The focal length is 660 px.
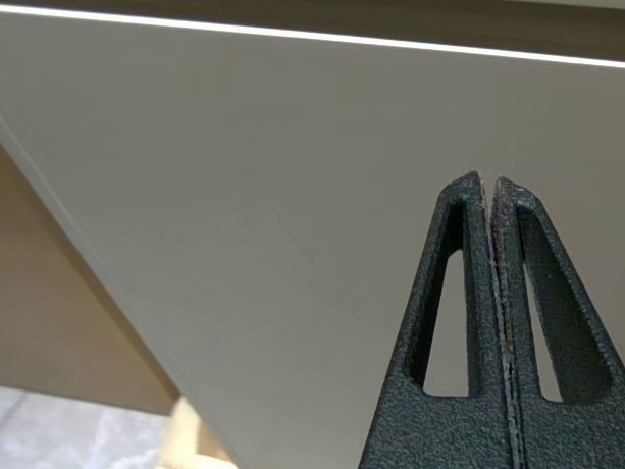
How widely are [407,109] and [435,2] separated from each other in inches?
2.57

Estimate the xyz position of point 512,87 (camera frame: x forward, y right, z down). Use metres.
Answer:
(0.304, 0.095, -0.071)

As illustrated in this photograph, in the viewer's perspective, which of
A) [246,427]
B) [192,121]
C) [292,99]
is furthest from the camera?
[246,427]

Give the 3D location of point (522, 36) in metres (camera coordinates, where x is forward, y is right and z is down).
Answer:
(0.286, 0.095, -0.090)

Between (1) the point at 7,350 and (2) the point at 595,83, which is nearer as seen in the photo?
(2) the point at 595,83

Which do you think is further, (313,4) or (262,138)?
(262,138)

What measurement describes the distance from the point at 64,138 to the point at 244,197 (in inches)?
5.78

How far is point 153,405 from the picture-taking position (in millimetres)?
1249

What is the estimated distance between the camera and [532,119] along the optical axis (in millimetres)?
312

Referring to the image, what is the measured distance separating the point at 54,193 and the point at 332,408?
33.3 centimetres

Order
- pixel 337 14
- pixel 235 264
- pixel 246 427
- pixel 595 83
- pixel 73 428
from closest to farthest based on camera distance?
pixel 595 83 < pixel 337 14 < pixel 235 264 < pixel 246 427 < pixel 73 428

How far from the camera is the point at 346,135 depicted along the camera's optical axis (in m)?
0.385

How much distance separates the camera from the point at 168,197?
0.526 meters

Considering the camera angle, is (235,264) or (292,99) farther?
(235,264)

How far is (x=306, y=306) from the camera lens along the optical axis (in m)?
0.566

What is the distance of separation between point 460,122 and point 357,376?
34.7 centimetres

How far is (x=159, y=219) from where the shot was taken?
56.1cm

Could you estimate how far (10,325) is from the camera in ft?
3.674

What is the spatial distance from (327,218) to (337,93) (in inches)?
4.47

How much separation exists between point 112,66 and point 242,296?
0.238m

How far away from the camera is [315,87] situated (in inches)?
14.44

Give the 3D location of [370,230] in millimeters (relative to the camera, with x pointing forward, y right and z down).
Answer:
(445, 40, -3)

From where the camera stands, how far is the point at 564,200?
1.120 ft
